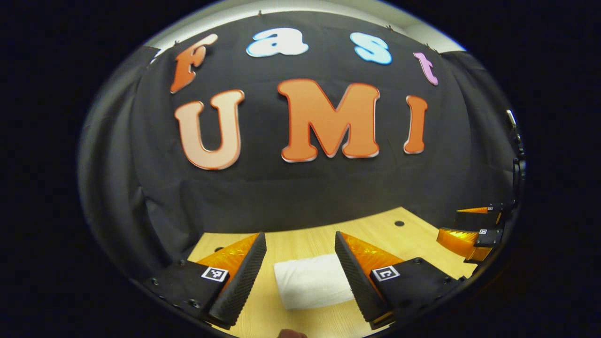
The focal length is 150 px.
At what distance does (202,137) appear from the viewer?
44.4cm

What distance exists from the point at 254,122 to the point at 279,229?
1.697ft

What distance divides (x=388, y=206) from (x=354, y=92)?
2.070ft

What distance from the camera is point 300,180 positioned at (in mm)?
560

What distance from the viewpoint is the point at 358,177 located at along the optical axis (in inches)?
22.92

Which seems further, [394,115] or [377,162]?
[377,162]

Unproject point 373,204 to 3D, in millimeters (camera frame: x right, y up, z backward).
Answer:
(353, -176, -654)

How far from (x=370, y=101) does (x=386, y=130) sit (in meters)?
0.144

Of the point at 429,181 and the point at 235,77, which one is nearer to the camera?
the point at 235,77

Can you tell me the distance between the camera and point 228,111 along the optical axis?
0.420m

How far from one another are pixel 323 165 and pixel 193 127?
0.515 metres

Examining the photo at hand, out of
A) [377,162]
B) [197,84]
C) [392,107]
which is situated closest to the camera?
[197,84]

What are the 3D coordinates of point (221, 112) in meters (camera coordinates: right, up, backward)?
(-0.264, 0.231, -0.419)

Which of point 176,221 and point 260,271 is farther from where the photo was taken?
point 176,221

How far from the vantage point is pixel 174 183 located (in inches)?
19.63

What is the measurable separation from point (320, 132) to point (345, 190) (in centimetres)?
29.4

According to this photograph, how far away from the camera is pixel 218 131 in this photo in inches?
17.50

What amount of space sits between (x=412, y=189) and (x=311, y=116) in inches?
26.63

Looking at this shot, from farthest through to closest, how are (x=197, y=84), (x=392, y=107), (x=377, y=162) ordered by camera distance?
(x=377, y=162)
(x=392, y=107)
(x=197, y=84)

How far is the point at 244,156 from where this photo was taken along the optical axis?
0.497m

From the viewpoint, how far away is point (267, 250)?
1.642 ft

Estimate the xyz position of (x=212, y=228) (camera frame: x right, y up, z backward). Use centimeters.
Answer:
(-42.5, -30.9, -59.5)

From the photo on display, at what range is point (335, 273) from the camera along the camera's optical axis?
0.343 m
